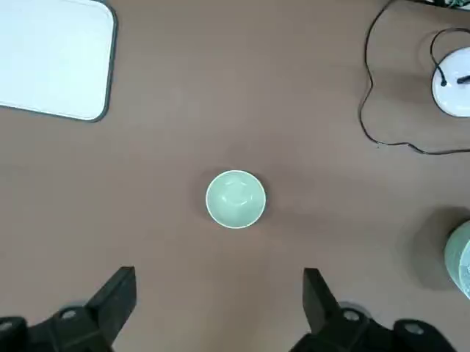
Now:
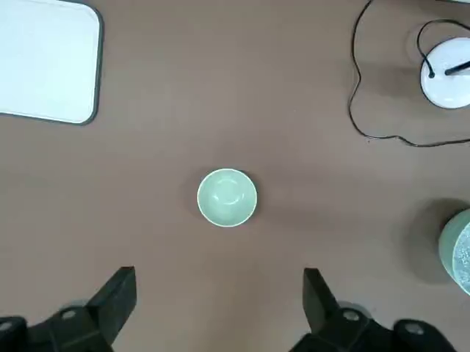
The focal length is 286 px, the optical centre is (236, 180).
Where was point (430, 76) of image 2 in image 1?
[442, 84]
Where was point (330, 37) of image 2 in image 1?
[344, 42]
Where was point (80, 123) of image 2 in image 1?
[90, 120]
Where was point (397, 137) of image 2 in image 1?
[407, 144]
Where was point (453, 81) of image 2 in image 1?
[465, 89]
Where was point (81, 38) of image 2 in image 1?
[95, 35]
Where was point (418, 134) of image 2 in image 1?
[428, 142]
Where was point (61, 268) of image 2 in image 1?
[66, 265]
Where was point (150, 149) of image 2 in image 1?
[159, 149]
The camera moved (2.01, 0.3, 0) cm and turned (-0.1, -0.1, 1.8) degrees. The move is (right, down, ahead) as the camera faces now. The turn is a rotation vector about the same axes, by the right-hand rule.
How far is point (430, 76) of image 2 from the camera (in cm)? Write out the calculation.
Same point in image 1: (442, 84)
Lens distortion: small
Corrected for the turn = (442, 84) rotated by (0.1, 0.1, -1.8) degrees = (440, 77)
Shift in x = 440 - 430 = 10 px
Pixels from centre = 440 - 236 = 204 px
Depth = (focal length * move right - pixels from centre * move ahead) / shift = (286 * 2.01 - 204 * 0) / 10 = (574.86 - 0) / 10 = 574.86 / 10 = 57.5 cm
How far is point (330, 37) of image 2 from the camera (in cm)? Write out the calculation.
Same point in image 1: (344, 42)
Lens distortion: small
Corrected for the turn = (344, 42) rotated by (0.1, 0.1, -1.8) degrees = (340, 38)
Shift in x = 340 - 330 = 10 px
Pixels from centre = 340 - 236 = 104 px
Depth = (focal length * move right - pixels from centre * move ahead) / shift = (286 * 2.01 - 104 * 0) / 10 = (574.86 - 0) / 10 = 574.86 / 10 = 57.5 cm
